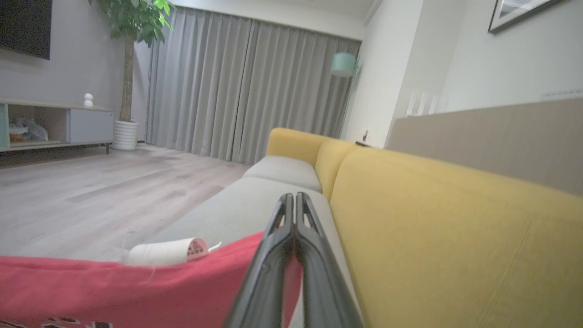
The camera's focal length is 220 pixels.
The scene depth at point x=49, y=99 is one hundred ninety-six centimetres.
The potted plant at x=127, y=69 lies at roughly two hundred fifty-eight centimetres from the camera.
The distance between the lens and the low cabinet at x=55, y=125 is one hundred eighty-nine centimetres.
Along the camera's viewing axis, the yellow backrest at x=432, y=219 is forty centimetres out.
Along the optical axis, point x=159, y=70 is offset behind point x=462, y=154 by two hundred forty centimetres.
Out of point x=374, y=71 and point x=210, y=107, the one further from the camera is point x=210, y=107.
Out of point x=504, y=289 and point x=328, y=94, the one further from the camera is point x=328, y=94.
Measured in 3D, the distance from the yellow backrest at x=432, y=219 to the low cabinet at x=55, y=125 is two hundred eighty-four centimetres.
